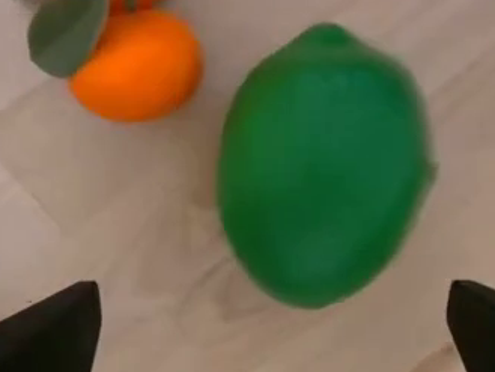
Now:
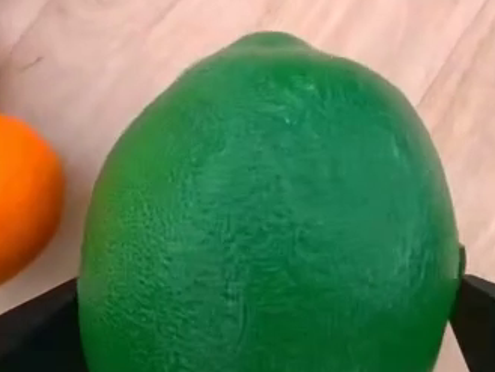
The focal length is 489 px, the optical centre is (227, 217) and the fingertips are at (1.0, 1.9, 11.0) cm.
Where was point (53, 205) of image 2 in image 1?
[194, 82]
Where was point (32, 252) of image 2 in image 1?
[180, 103]
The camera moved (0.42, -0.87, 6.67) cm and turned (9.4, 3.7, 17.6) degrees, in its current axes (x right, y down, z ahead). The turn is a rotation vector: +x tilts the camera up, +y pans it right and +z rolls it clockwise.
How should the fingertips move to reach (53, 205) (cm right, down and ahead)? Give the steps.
In image 1: (194, 82)
Lens distortion: small
With the camera's turn undone = (194, 82) rotated by (-9.4, -3.7, -17.6) degrees = (137, 184)
Parallax in x = 137 - 53 = 84 px
Pixels from centre = 137 - 227 = -90 px
Depth = (focal length * move right - pixels from centre * move ahead) / parallax = (489 * 0.42 - (-90) * 6.67) / 84 = (205.38 - (-600.3)) / 84 = 805.68 / 84 = 9.6 cm
Right of the camera = (x - centre x) * depth / focal length = (53 - 227) * 9.6 / 489 = -3.4 cm
Down from the camera = (y - centre y) * depth / focal length = (205 - 217) * 9.6 / 489 = -0.2 cm
Offset = (right, down, depth) - fingertips = (-3.4, -0.2, 9.6) - (1.0, 1.9, 11.0) = (-4.4, -2.1, -1.4) cm
Would closing now pinch that exact spot? no
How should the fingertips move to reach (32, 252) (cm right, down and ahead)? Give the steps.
In image 1: (180, 103)
Lens distortion: small
With the camera's turn undone = (180, 103) rotated by (-9.4, -3.7, -17.6) degrees = (130, 207)
Parallax in x = 130 - 32 = 98 px
Pixels from centre = 130 - 227 = -97 px
Depth = (focal length * move right - pixels from centre * move ahead) / parallax = (489 * 0.42 - (-97) * 6.67) / 98 = (205.38 - (-646.99)) / 98 = 852.37 / 98 = 8.7 cm
Right of the camera = (x - centre x) * depth / focal length = (32 - 227) * 8.7 / 489 = -3.5 cm
Down from the camera = (y - centre y) * depth / focal length = (252 - 217) * 8.7 / 489 = 0.6 cm
Offset = (right, down, depth) - fingertips = (-3.5, 0.6, 8.7) - (1.0, 1.9, 11.0) = (-4.5, -1.3, -2.3) cm
Would closing now pinch that exact spot? no
